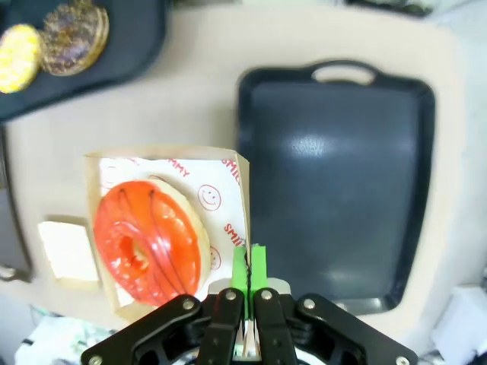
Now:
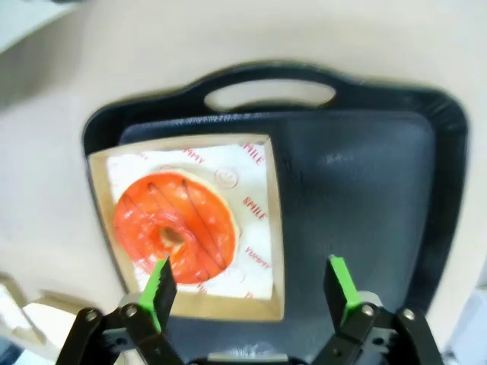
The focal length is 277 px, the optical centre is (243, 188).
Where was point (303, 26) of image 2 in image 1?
[355, 45]
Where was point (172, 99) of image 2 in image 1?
[295, 70]
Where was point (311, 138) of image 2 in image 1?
[358, 100]
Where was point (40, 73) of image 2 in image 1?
[185, 41]
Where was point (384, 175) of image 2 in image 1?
[393, 122]
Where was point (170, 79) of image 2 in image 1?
[286, 61]
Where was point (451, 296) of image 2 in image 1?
[439, 212]
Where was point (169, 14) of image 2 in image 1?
[287, 27]
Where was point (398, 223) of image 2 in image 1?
[401, 150]
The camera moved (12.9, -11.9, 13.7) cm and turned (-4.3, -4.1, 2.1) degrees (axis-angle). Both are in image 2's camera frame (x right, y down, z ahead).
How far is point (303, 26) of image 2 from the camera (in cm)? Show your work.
Match in image 1: (355, 45)
Lens distortion: too large to triangulate
Depth ≈ 16.4 cm
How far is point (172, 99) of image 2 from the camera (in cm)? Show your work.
Match in image 1: (295, 70)
Lens distortion: too large to triangulate
Depth ≈ 17.1 cm
